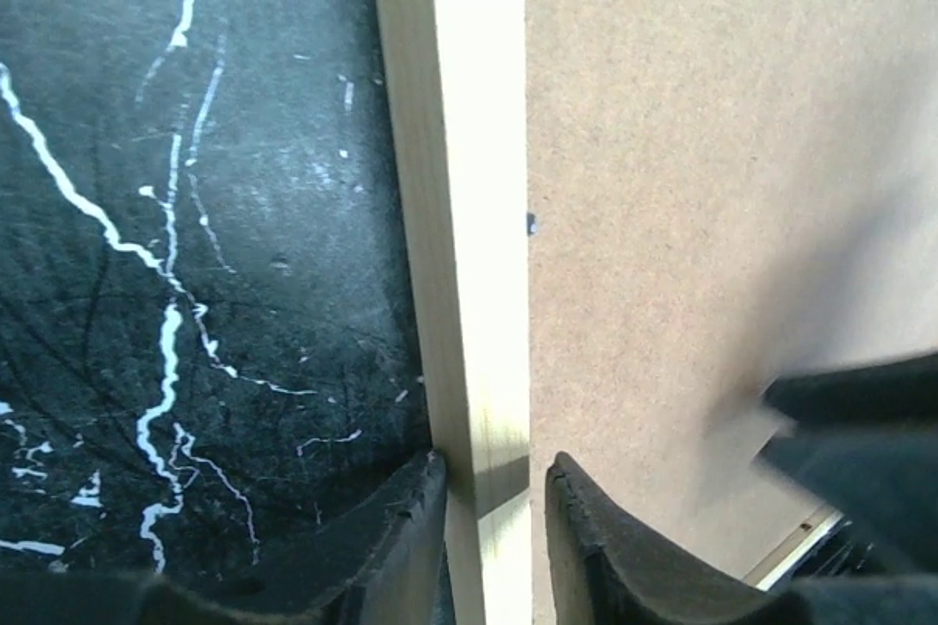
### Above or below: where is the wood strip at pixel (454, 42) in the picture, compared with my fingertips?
above

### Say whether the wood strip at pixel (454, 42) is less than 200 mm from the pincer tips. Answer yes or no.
yes

